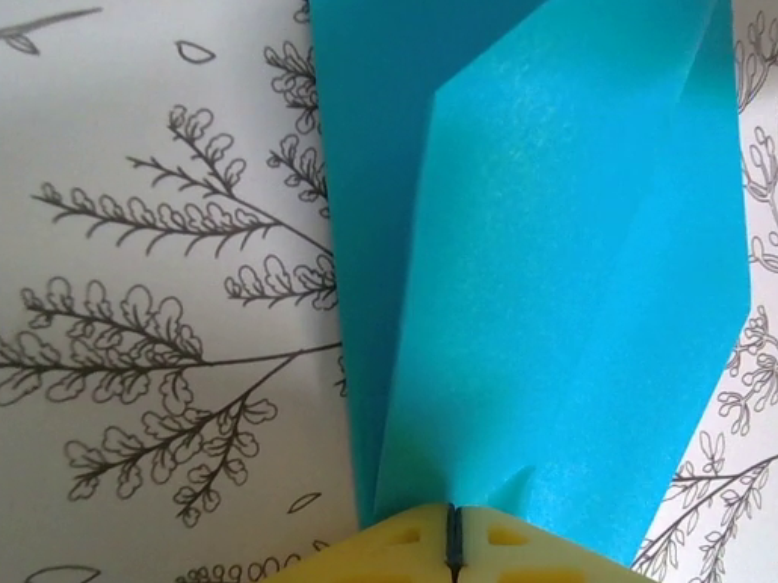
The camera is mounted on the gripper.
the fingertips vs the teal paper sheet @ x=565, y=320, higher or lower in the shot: lower
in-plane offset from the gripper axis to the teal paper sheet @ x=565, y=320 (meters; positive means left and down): (-0.02, -0.03)
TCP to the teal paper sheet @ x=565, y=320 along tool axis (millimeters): 23
